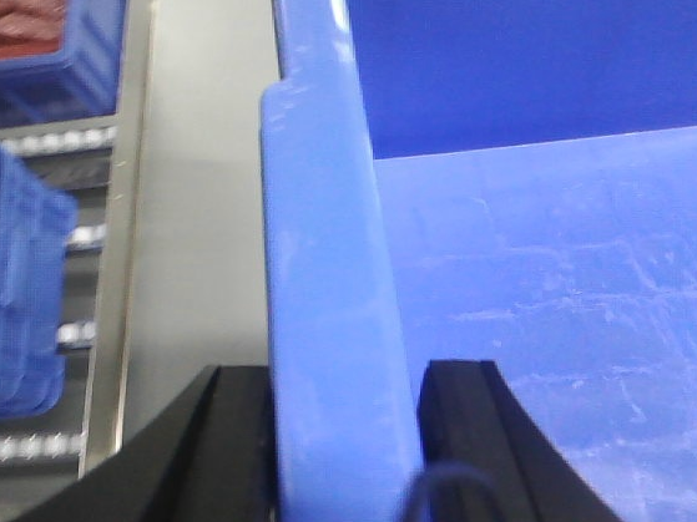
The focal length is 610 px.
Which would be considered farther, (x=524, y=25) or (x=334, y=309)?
(x=524, y=25)

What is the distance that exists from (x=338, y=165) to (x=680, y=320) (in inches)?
10.00

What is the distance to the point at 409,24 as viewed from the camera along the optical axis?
24.0 cm

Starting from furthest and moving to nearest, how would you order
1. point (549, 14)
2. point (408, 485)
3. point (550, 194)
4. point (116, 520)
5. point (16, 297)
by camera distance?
point (16, 297) → point (550, 194) → point (549, 14) → point (408, 485) → point (116, 520)

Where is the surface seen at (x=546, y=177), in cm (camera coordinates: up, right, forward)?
(4.4, 10.5, 32.6)

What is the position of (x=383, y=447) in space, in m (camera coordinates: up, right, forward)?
(-0.028, 0.005, 0.094)

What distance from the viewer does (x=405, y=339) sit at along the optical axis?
290 millimetres

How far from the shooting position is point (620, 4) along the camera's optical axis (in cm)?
24.8

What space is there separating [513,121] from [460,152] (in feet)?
0.108

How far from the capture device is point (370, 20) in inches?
9.33

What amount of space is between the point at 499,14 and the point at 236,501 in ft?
0.720

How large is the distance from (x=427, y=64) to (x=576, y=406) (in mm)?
167

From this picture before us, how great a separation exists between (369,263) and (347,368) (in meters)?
0.020

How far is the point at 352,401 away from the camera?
9.8cm

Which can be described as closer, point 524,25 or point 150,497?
point 150,497

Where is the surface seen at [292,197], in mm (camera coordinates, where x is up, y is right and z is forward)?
(11, -9, 103)

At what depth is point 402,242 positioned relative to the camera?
314mm

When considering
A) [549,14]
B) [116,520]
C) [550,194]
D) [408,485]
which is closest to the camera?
[116,520]

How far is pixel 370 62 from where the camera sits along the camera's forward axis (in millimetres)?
269

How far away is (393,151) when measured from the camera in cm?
33.1

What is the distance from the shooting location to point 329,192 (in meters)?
0.102

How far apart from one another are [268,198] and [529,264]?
0.731 feet

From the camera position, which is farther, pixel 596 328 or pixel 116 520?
pixel 596 328
